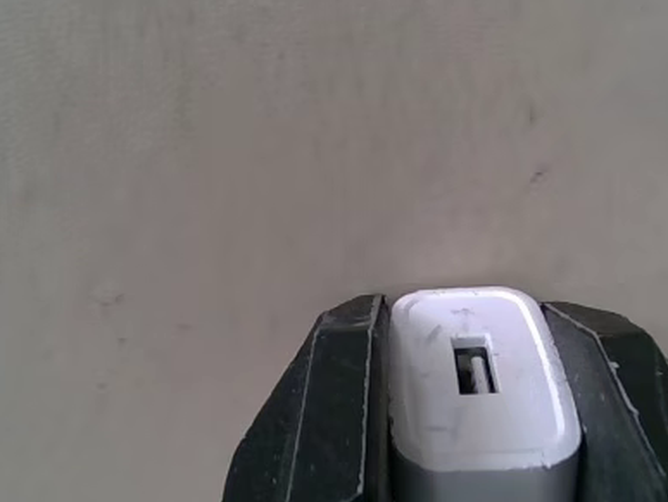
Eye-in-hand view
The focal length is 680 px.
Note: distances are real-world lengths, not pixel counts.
> Distance from pixel (347, 411) to pixel (408, 275)? Reply in plain English.
They're about 4.0 centimetres apart.
> What depth would a depth sensor at the camera report for pixel (408, 275)? Reply in plain English.
It's 10.6 centimetres away.
> Is it pixel (347, 411) or pixel (132, 211) that's farther from the camera? Reply in plain English.
Looks like pixel (132, 211).
> What distance is pixel (453, 2) from the camera at? Reply in plain English.
Approximately 8.7 centimetres.
> What's the depth of pixel (623, 259) in this frame? Reply in plain English.
Around 10.6 centimetres.
> How far back from the lens is pixel (277, 90)? Reply in plain English.
Estimated at 9.2 centimetres.
